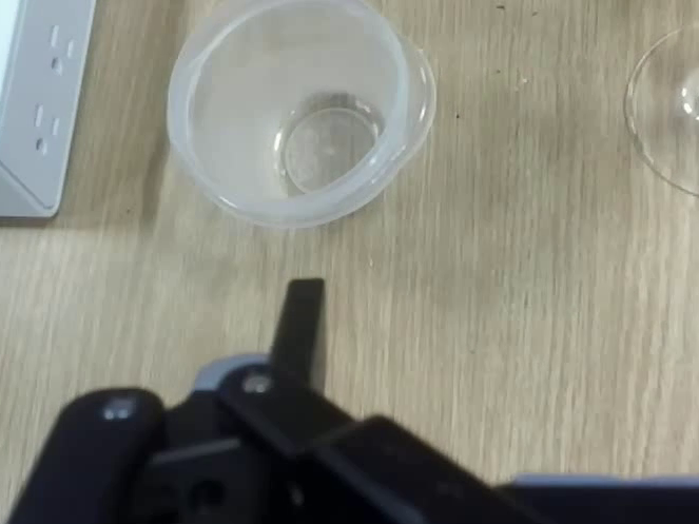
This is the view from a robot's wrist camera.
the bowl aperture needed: 0.10 meters
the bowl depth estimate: 0.34 meters
